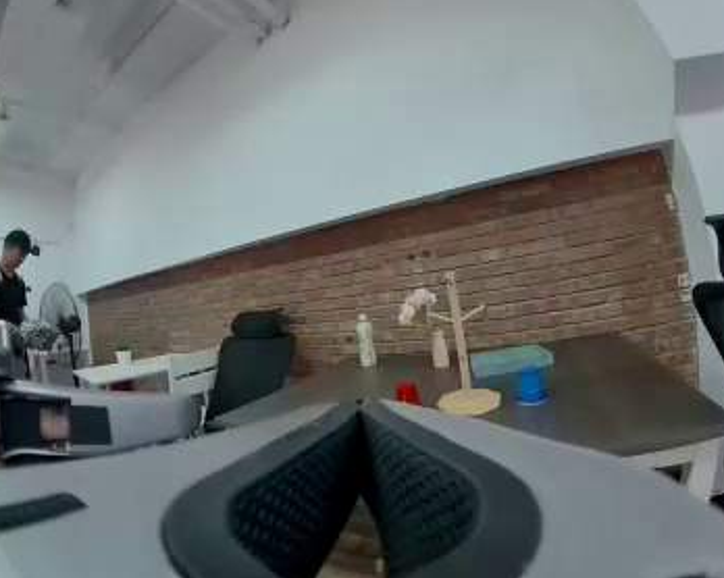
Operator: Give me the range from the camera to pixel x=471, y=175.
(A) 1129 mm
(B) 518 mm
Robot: A
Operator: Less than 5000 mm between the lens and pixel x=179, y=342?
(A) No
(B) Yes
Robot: B
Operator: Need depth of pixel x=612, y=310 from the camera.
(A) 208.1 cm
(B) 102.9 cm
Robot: B
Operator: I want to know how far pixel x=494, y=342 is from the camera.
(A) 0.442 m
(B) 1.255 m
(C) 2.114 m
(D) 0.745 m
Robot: B
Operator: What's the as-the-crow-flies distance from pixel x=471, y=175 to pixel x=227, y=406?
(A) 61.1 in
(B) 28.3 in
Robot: A
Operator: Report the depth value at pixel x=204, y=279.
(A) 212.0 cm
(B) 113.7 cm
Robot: A
